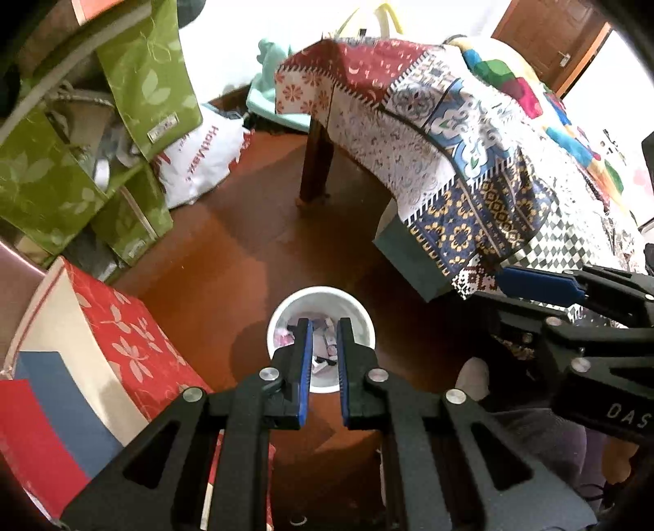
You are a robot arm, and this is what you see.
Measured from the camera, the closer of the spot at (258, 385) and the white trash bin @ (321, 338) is the spot at (258, 385).
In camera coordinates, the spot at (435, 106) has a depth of 26.9 cm.
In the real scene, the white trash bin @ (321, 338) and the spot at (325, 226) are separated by 31.2 cm, point to point.
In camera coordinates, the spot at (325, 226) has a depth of 70.4 cm.
